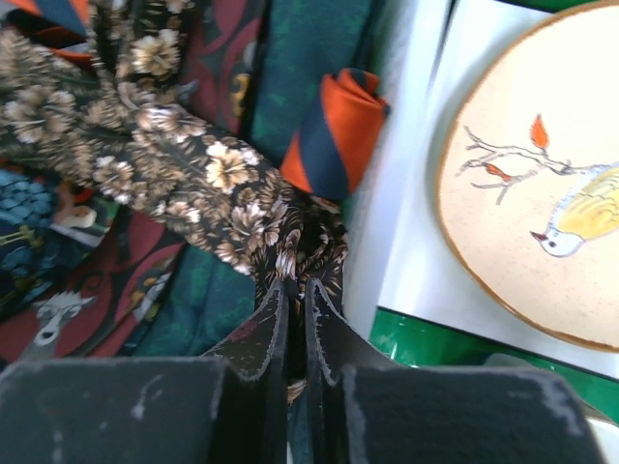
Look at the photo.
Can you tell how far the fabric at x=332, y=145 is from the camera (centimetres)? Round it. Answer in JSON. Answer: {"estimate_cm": 16}
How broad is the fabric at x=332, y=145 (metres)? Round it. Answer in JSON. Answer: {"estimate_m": 0.03}
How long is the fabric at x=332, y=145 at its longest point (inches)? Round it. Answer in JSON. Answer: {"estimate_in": 2}
